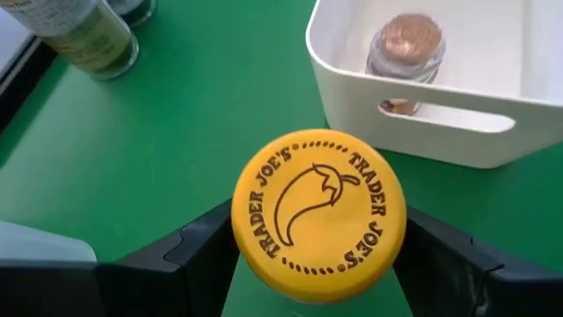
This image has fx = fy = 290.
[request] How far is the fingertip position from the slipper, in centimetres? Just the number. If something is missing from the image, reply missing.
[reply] missing
[request] Find the yellow-lidded spice jar. Give the pixel, then the depth in centimetres. If something is missing from the image, reply missing.
[reply] x=318, y=214, 7.4 cm
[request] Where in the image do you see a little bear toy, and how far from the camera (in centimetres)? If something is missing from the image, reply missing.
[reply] missing
